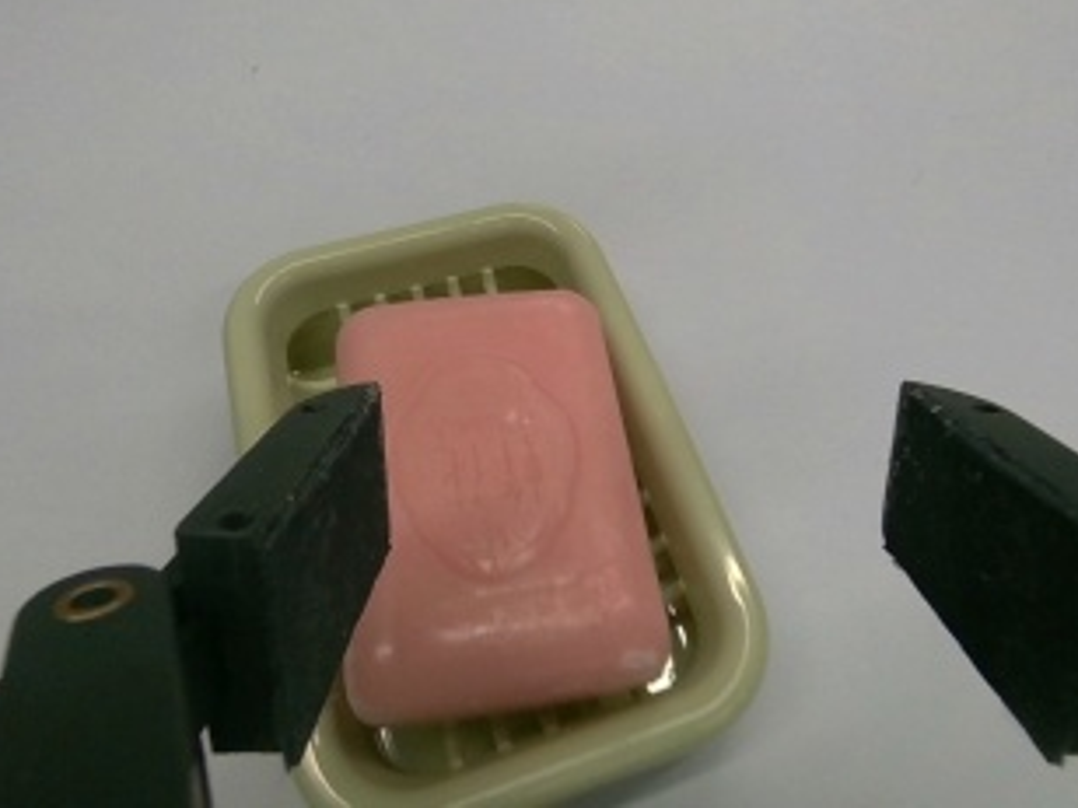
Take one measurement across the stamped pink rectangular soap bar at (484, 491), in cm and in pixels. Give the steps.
Actual size ~ 7.9 cm
Endpoints: (458, 291), (513, 707)
Apparent size = sqrt((513 - 458)**2 + (707 - 291)**2) = 420 px
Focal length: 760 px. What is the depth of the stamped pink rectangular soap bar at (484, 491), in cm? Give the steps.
Depth = focal length * actual size / apparent size = 760 * 7.9 / 420 = 14.3 cm
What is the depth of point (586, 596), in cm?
12.6
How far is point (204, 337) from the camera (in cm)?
19.6
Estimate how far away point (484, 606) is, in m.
0.124
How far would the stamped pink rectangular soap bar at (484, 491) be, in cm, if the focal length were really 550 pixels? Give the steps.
Depth = focal length * actual size / apparent size = 550 * 7.9 / 420 = 10.3 cm
